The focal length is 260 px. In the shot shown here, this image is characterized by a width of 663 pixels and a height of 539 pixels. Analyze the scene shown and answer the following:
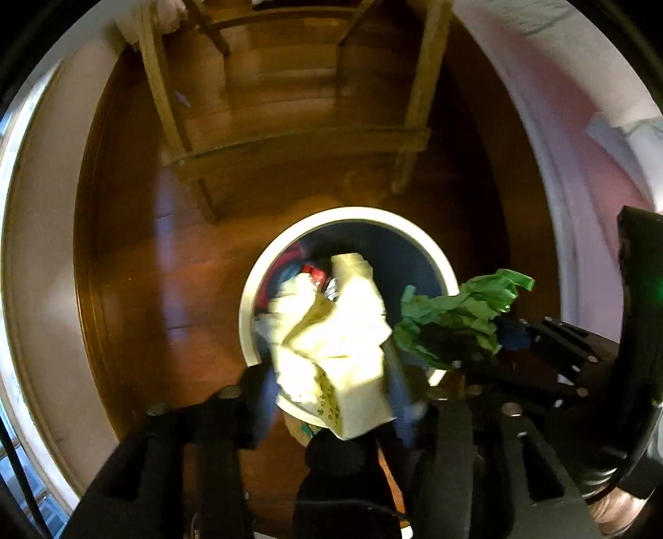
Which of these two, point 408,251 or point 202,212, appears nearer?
point 408,251

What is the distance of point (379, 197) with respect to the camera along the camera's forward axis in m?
0.50

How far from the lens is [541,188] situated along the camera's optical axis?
0.27 m

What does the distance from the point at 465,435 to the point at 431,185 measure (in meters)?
0.56

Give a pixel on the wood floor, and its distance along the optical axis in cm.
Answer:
(166, 290), 44.3 cm

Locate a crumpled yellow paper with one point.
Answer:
[340, 344]

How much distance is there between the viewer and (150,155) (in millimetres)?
432

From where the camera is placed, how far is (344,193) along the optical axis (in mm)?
489

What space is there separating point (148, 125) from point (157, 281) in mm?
409

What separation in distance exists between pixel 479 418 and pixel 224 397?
0.09m

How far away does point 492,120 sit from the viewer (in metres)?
0.35

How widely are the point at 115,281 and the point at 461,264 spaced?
0.79 meters

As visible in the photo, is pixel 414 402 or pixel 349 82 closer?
pixel 414 402

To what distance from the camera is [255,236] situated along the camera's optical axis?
466 mm

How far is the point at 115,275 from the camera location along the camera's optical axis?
1.386 feet

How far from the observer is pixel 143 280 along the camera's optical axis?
0.43 meters

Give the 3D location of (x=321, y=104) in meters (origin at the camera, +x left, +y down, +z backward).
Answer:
(0.022, -0.420, -0.504)

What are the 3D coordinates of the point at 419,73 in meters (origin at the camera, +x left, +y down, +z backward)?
(-0.129, -0.301, -0.264)

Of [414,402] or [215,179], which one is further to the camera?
[215,179]
